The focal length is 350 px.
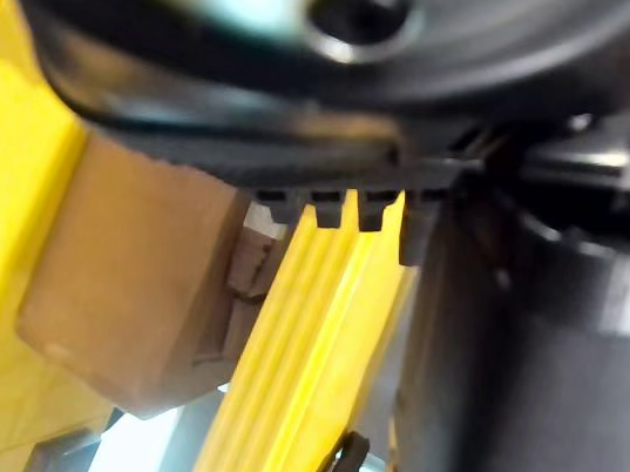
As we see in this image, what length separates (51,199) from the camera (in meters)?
0.60

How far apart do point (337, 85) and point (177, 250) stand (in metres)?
0.52

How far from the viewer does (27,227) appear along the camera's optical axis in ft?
1.97

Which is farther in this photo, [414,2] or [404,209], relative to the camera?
[404,209]

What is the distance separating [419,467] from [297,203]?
0.09 meters

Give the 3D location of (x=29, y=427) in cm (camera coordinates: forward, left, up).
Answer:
(75.8, 58.2, -39.5)

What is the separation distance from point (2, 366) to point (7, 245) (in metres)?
0.23

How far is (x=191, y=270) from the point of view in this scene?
517 mm

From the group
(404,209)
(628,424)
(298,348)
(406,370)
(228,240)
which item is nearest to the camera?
(628,424)

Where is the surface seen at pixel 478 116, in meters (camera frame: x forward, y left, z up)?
(0.046, -0.022, 0.016)

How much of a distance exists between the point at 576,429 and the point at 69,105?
0.08m

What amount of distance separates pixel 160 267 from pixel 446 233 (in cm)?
54.1

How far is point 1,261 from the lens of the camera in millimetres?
592

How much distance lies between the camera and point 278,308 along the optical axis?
0.773 feet

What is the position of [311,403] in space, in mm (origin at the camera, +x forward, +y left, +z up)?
(237, 2, -115)

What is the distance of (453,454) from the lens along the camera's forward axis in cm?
5.2

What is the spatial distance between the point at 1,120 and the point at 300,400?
0.58m

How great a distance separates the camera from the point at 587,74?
0.04 m

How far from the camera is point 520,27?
1.56 inches

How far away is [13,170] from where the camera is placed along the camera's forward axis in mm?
566

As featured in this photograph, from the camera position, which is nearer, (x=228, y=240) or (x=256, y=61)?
(x=256, y=61)

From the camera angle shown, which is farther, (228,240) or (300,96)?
(228,240)

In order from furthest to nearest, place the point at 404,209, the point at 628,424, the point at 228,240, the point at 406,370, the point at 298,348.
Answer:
the point at 228,240 → the point at 298,348 → the point at 404,209 → the point at 406,370 → the point at 628,424
